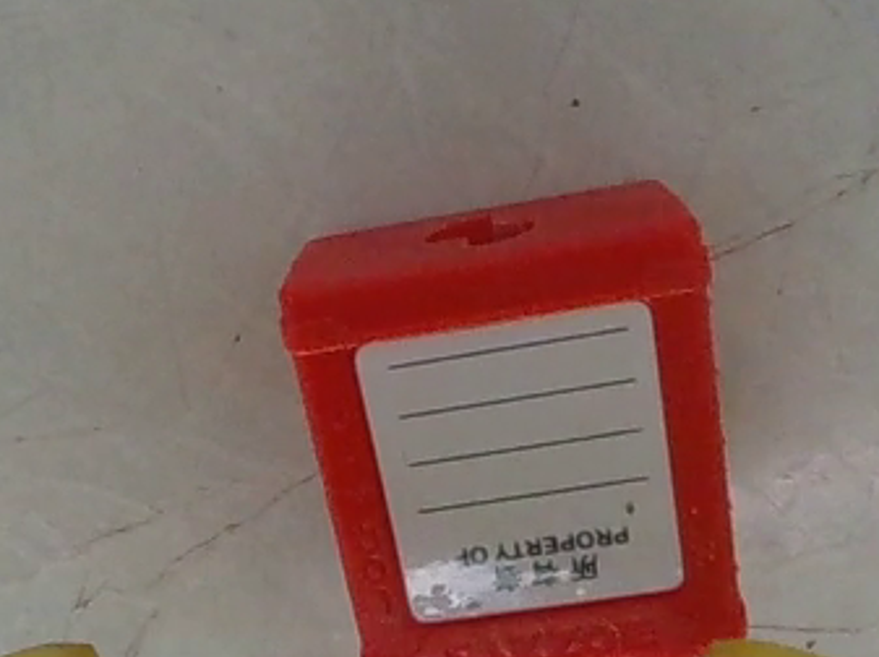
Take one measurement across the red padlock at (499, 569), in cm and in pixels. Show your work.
Real span ≈ 3.7 cm
Endpoints: (352, 595), (728, 530)
Span in pixels = √((728 - 352)² + (595 - 530)²) = 382 px
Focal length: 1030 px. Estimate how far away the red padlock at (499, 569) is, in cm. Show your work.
Distance from the camera = focal length × real span / span in pixels = 1030 × 3.7 / 382 = 10.0 cm
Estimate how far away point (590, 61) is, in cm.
10.3
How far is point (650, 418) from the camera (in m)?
0.093
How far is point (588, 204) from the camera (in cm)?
10.1
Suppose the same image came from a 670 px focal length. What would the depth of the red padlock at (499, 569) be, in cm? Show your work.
Distance from the camera = focal length × real span / span in pixels = 670 × 3.7 / 382 = 6.5 cm
